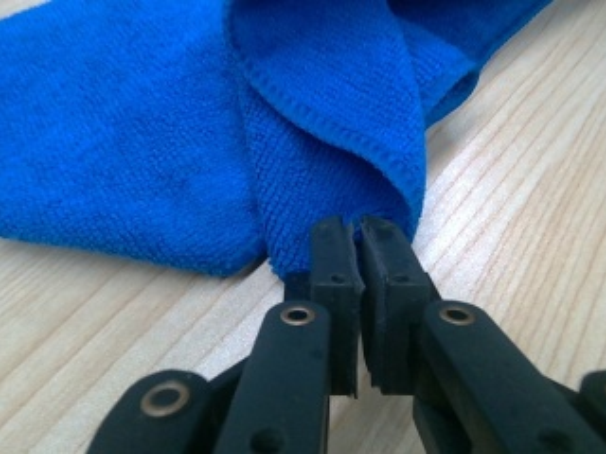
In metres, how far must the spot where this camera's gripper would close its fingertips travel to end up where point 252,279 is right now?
0.028

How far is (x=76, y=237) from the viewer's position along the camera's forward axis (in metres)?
0.118

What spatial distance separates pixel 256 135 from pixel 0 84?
0.111m

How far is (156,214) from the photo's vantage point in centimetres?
12.1

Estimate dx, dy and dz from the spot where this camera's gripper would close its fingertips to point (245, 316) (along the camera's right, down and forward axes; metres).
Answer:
(-0.027, 0.017, 0.001)

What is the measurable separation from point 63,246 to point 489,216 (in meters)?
0.126

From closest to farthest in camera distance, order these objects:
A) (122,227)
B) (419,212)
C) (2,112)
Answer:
1. (419,212)
2. (122,227)
3. (2,112)

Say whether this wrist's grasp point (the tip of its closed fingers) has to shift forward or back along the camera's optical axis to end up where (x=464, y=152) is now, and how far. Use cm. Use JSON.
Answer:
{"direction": "forward", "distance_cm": 2.0}

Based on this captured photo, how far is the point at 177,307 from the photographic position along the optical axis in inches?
4.62

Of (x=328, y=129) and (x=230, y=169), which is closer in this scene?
(x=328, y=129)

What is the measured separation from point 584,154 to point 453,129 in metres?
0.041

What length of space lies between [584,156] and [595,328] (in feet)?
0.186

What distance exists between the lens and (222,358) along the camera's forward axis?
10.9cm

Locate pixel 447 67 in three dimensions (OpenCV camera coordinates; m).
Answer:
(0.037, -0.041, 0.105)

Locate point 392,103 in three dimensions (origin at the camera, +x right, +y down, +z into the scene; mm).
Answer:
(21, -29, 94)

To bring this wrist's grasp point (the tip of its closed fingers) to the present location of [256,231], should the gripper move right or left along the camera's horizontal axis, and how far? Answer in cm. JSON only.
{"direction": "left", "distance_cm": 2.4}

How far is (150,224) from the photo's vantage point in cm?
11.9

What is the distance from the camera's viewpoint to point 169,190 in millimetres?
126

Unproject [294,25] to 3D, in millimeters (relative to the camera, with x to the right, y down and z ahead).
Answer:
(-3, -59, 121)

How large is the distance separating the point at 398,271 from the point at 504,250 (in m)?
0.056

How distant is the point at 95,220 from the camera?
0.390 ft

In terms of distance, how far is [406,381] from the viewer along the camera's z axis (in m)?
0.074

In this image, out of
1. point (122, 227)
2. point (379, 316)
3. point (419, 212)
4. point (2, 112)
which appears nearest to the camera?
point (379, 316)

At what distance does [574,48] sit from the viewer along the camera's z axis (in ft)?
0.500

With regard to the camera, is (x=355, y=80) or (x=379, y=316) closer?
(x=379, y=316)

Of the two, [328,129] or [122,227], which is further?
[122,227]

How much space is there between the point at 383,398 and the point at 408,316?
0.114 ft
